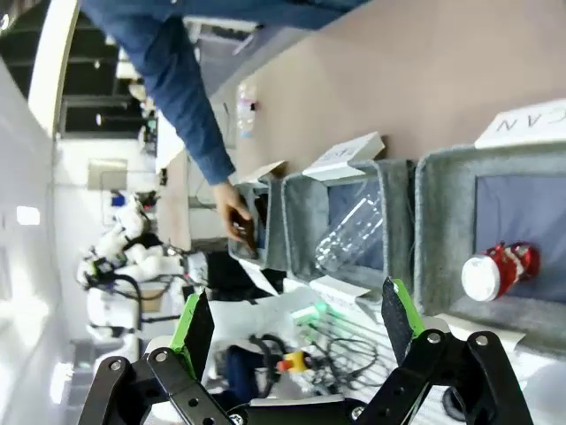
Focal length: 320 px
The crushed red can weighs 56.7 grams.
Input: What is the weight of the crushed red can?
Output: 56.7 grams
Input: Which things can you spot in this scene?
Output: I can see grey bins, a red can, clear plastic bottles, white paper labels, a person's arm, cables and a black gripper with green edges.
Input: distance between the red can at pixel 497,270 and the surface at 437,54? A rough figure will do.
Output: 36 centimeters
Input: Tell me how far it is between the surface at 179,393 and the surface at 11,157. A rough figure will do.
Output: 410 centimeters
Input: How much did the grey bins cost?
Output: I can't tell the price of the bins from a photo.
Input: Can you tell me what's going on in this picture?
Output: A person in a blue long-sleeved top reaches into one of three grey bins on a table, while the other two hold a clear plastic bottle and a crushed red can, with black gripper fingers in the foreground.
Input: How far does the camera sit from the surface at 11,157? A rough figure will do.
Output: 268 centimeters
Input: Could you check which is nearer to the camera, the red can at pixel 497,270 or the surface at 465,96?
Output: the red can at pixel 497,270
